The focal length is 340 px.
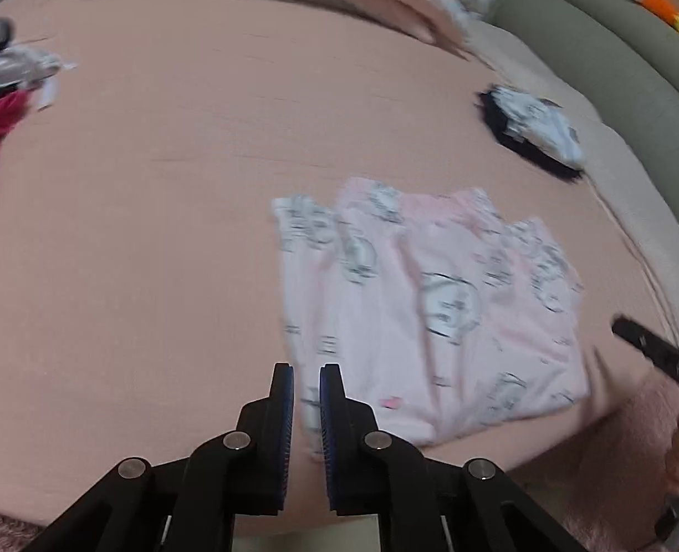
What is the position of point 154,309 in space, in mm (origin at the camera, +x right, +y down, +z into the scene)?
(-107, 20, 177)

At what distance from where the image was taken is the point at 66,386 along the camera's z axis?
0.13 metres

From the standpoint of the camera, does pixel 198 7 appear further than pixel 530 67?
No

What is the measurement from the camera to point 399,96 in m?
0.41

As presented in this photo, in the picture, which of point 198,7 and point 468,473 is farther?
point 198,7

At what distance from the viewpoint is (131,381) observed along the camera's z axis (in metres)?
0.15

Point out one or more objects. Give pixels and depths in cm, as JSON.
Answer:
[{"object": "pink printed garment", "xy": [432, 310], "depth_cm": 20.8}]

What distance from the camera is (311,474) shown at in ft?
0.53

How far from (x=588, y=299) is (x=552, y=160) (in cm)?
26.2

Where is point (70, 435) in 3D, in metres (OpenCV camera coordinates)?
(-0.141, 0.087, 0.123)

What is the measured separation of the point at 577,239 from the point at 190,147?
1.597ft

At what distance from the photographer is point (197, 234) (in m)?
0.21

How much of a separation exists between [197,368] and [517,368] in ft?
0.71

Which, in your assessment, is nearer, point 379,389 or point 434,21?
point 379,389

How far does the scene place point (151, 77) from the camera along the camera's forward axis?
286 millimetres

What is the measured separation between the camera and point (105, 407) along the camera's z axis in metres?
0.14

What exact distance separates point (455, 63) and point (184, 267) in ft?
2.39

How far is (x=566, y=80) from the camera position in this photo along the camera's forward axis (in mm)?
845
